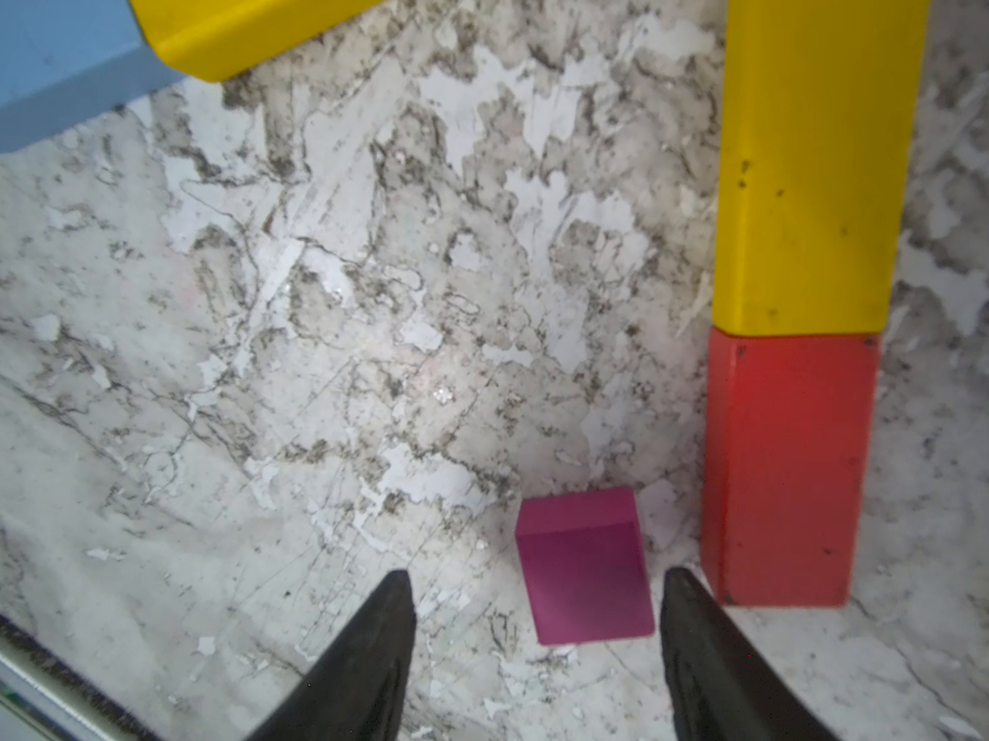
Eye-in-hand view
Operator: width of the magenta cube at (583,569) (centimetres)? Tell me briefly.
Robot: 2.9 centimeters wide.
Operator: Straight-line distance, the red block at (789,462) to the yellow bar at (815,147) (centimetres)? Tell me briefly.
Robot: Somewhere around 5.9 centimeters.
Operator: If I'm looking through this camera, how far away is the red block at (789,462) (centimetres)? Tell me briefly.
Robot: Approximately 9.3 centimeters.
